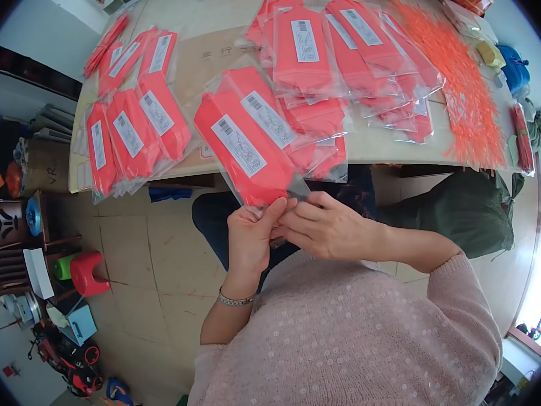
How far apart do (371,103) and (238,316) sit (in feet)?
1.198

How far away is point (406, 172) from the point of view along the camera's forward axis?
42.33 inches

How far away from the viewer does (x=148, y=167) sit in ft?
0.889

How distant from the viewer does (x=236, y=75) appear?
0.271 m

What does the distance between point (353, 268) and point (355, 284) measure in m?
0.047

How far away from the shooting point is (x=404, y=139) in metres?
0.266

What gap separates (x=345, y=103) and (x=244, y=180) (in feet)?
0.577

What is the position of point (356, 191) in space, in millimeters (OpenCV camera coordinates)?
(230, -31, 519)

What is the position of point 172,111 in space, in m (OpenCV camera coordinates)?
(-0.152, -0.144, 0.277)

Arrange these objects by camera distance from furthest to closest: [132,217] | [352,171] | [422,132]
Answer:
[132,217], [352,171], [422,132]

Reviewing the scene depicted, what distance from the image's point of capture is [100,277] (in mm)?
1158

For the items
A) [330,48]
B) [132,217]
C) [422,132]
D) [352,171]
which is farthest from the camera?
[132,217]

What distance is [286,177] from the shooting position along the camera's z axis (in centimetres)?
26.8

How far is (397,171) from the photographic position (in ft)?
3.648

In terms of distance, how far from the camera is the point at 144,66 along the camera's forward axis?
28.3cm

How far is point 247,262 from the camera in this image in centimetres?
24.4

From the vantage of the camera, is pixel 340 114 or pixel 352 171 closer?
pixel 340 114

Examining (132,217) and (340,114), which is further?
(132,217)

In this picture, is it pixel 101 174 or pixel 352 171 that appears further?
pixel 352 171

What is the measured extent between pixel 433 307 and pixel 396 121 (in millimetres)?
265

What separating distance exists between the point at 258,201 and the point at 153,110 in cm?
22.9

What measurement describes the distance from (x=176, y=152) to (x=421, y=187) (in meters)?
1.378

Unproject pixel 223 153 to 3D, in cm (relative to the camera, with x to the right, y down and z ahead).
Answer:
(-6.5, -6.8, 27.3)
